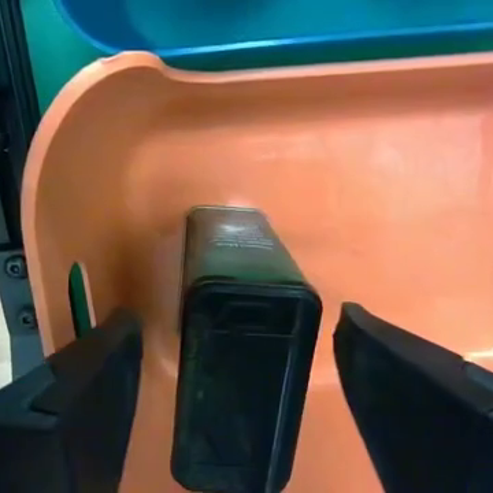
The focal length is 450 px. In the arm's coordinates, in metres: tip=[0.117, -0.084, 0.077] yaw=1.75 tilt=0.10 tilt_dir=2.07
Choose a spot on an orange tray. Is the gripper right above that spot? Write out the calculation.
Orange tray: pixel (430, 170)
Where the gripper would land: (237, 327)
Offset right in the picture ≈ 0.088 m
Offset up in the picture ≈ 0.029 m
Picture right, in the arm's axes = (cos(yaw), sin(yaw)) = (cos(1.75), sin(1.75)) = (-0.178, 0.984)
Picture up, in the arm's axes = (-sin(yaw), cos(yaw)) = (-0.984, -0.178)
Move = offset right × picture right + offset up × picture up = 0.088 × (-0.178, 0.984) + 0.029 × (-0.984, -0.178) = (-0.044, 0.081) m
New position = tip + move = (0.117, -0.084) + (-0.044, 0.081) = (0.073, -0.003) m
Length of the move = √((-0.044)² + 0.081²) = 0.092 m
Lined up (within 0.02 m)? 0.092 ≥ 0.02, so no
